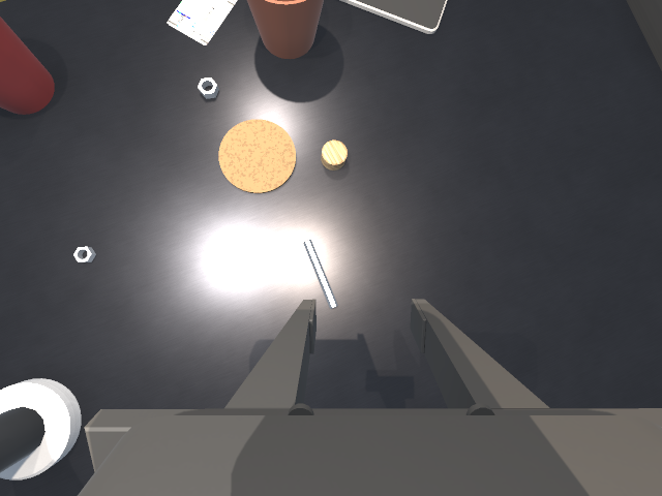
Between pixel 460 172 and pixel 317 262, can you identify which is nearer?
pixel 317 262

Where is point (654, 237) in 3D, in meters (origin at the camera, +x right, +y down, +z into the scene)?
(0.398, -0.013, 0.432)

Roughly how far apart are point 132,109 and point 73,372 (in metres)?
0.294

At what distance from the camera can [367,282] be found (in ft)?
1.310

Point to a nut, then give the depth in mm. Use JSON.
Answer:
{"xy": [80, 254], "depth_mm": 376}

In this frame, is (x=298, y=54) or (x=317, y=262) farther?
(x=298, y=54)

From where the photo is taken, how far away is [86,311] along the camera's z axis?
1.225 ft

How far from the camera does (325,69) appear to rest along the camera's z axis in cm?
42.4

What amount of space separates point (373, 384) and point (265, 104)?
0.345 m

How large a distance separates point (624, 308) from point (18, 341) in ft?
2.225

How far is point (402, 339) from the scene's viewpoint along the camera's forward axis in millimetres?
395

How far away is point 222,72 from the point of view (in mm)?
414

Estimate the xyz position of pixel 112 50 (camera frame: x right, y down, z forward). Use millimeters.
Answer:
(-254, -230, 407)

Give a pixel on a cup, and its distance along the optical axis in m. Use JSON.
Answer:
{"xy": [287, 25], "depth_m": 0.355}

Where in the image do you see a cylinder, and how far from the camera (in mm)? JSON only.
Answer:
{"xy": [333, 155], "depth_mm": 391}

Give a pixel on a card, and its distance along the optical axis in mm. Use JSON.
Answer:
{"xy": [201, 18], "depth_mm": 419}

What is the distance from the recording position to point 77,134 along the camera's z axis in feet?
1.291

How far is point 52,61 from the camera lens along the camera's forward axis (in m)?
0.400

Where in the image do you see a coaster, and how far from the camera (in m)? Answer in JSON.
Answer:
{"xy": [257, 156], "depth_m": 0.402}

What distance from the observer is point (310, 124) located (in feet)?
1.362

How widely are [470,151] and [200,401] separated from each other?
0.420m
